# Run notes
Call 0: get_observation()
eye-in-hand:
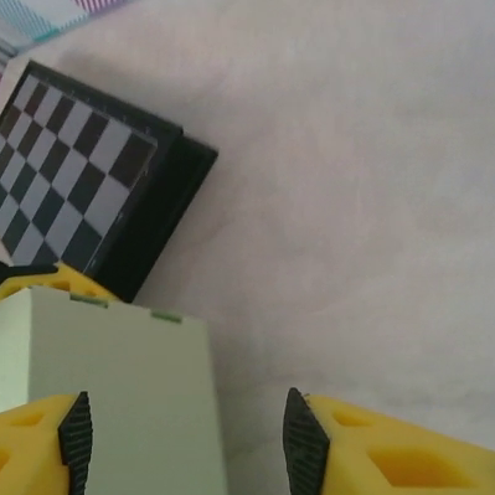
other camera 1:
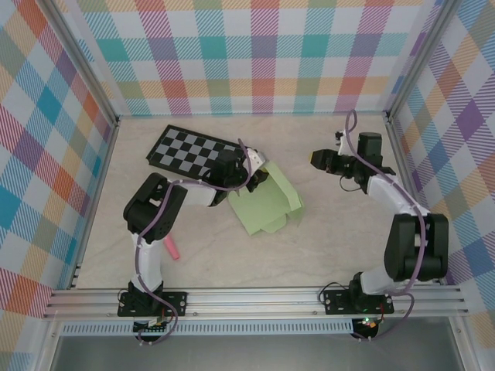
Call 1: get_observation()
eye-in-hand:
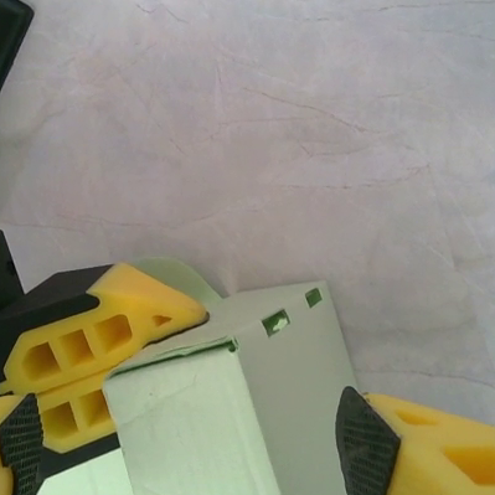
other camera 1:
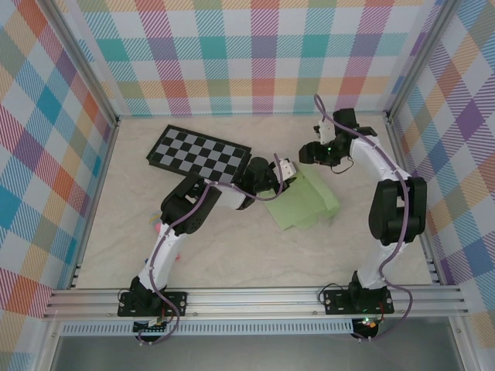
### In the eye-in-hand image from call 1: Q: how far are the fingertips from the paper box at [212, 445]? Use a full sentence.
The paper box at [212, 445] is located 1.0in from the end effector's fingertips.

